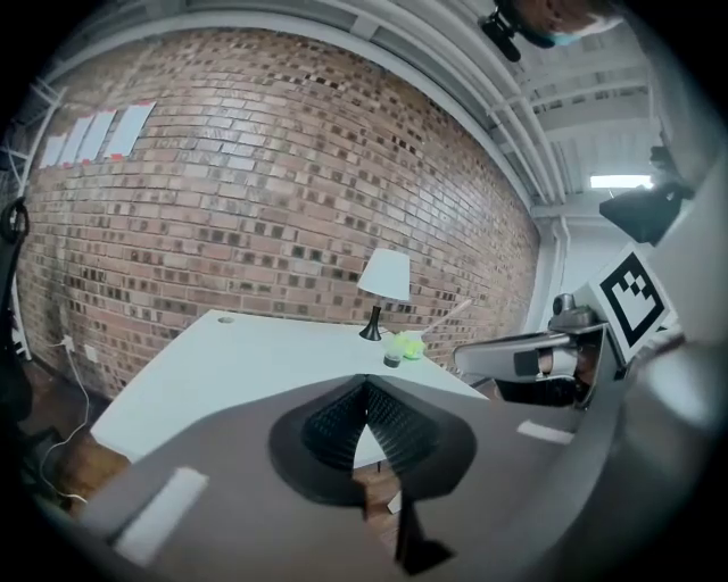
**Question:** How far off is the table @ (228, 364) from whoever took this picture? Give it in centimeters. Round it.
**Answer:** Its depth is about 30 cm.

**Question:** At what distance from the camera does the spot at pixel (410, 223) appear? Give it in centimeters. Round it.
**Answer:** The spot at pixel (410, 223) sits about 86 cm away.

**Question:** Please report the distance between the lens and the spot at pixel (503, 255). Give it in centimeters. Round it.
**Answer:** 140 cm from the camera.

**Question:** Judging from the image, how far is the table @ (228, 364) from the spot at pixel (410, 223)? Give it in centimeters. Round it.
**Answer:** They're about 94 cm apart.

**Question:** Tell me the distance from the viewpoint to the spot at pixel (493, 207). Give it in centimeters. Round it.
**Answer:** The camera is 121 cm from the spot at pixel (493, 207).

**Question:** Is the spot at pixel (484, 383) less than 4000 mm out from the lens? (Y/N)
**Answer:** Y.

